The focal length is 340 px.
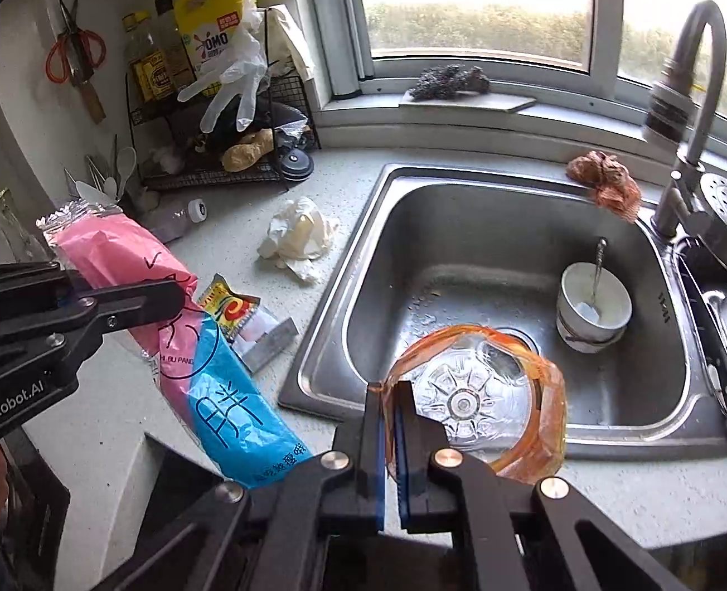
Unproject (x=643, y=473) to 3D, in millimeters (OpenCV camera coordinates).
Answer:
(239, 153, 189)

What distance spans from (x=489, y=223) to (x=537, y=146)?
0.162m

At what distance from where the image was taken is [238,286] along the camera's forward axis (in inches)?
16.27

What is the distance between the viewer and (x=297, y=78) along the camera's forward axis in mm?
497

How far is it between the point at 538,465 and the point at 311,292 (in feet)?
1.034

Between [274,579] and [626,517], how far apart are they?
296 mm

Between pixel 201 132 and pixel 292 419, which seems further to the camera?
pixel 201 132

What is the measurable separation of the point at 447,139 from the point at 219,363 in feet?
1.731

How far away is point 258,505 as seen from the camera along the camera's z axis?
2.63 inches

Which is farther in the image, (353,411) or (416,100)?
(416,100)

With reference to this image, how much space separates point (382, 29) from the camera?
1.637ft

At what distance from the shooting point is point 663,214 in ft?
1.101

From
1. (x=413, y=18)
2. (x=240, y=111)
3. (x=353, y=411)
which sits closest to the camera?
(x=353, y=411)

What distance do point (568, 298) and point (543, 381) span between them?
0.410 metres

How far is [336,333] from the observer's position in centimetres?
34.7

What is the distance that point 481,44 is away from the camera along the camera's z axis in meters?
0.474

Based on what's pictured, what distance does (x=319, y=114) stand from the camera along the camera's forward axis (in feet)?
1.850

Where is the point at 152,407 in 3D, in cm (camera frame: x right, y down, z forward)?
(-24.4, 12.5, 32.2)

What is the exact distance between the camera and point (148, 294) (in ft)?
0.408

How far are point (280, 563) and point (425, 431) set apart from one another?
5.8 cm

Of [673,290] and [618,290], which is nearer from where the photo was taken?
[673,290]

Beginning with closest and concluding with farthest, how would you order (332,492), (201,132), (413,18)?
(332,492)
(413,18)
(201,132)

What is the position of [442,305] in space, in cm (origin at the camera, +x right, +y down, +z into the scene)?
(13.5, 1.7, 57.5)
